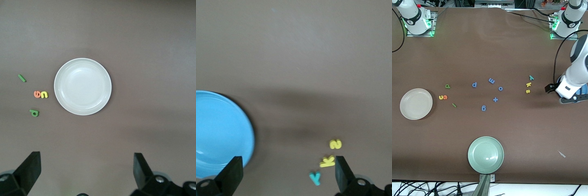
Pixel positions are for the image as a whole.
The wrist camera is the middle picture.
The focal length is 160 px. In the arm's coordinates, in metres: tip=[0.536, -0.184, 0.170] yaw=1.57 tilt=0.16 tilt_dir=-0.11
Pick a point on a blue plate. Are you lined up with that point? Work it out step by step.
Blue plate: pixel (204, 130)
Going straight down, the gripper lands at: (295, 108)
Error right in the image ≈ -0.201 m
Error up in the image ≈ -0.046 m
Image right, in the arm's axes = (cos(yaw), sin(yaw)) = (cos(1.57), sin(1.57)) = (0.001, 1.000)
Image up, in the arm's axes = (-sin(yaw), cos(yaw)) = (-1.000, 0.001)
Move = error right × image right + error up × image up = -0.201 × (0.001, 1.000) + (-0.046) × (-1.000, 0.001) = (0.046, -0.201) m
New position = tip + move = (0.536, -0.184) + (0.046, -0.201) = (0.582, -0.385) m
Distance to move = √(0.046² + (-0.201)²) = 0.206 m
Lined up (within 0.02 m)? 0.206 ≥ 0.02, so no
